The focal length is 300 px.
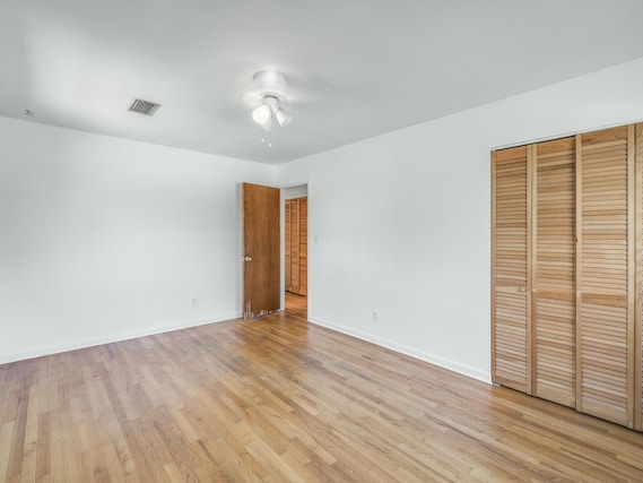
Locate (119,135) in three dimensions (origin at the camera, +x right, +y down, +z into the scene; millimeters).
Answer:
(-2436, -1280, 3658)

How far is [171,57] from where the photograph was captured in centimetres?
203

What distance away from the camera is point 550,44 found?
6.10 ft

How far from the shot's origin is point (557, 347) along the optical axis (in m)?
2.34

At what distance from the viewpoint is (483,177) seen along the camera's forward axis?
2.73 m

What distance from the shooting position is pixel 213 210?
15.1 feet

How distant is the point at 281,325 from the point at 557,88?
4.01 metres

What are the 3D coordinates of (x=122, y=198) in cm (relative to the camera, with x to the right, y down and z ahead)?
(-250, -54, 382)

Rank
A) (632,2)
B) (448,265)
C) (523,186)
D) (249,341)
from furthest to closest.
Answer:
(249,341) > (448,265) > (523,186) > (632,2)

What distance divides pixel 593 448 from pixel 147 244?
4729 mm

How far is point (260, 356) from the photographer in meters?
3.26

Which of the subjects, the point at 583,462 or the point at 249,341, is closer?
the point at 583,462

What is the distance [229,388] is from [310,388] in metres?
0.69

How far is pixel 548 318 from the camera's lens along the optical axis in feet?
7.84

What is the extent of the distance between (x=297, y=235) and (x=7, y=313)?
4655 millimetres

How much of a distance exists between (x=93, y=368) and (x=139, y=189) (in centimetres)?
215

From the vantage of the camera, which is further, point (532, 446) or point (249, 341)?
point (249, 341)

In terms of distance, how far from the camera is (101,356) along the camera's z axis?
10.8 feet

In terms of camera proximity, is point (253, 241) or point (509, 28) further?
point (253, 241)

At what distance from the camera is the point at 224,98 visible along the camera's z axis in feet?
8.66

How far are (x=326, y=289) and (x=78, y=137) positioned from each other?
3545 mm

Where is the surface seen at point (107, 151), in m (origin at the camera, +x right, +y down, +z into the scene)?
(-2.60, -1.10, 3.70)

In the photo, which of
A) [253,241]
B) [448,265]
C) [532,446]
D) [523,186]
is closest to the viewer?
[532,446]
